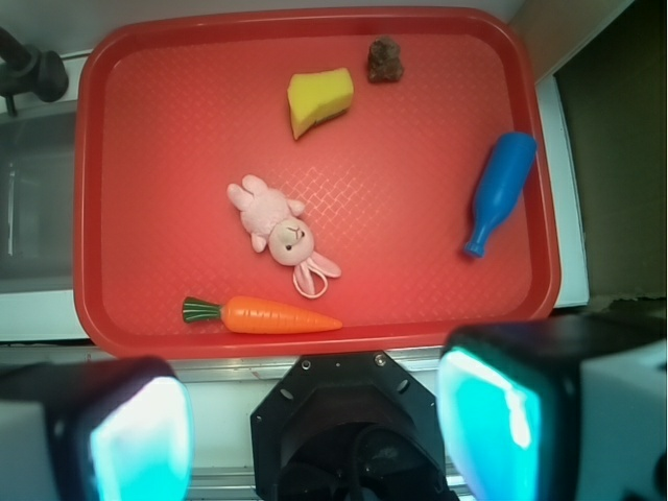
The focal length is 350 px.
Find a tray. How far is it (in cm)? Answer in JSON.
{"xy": [312, 339], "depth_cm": 30.0}
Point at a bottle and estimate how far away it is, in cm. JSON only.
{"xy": [498, 191], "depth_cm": 30.6}
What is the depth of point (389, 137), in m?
0.337
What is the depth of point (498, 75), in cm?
34.6
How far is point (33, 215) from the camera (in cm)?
33.5
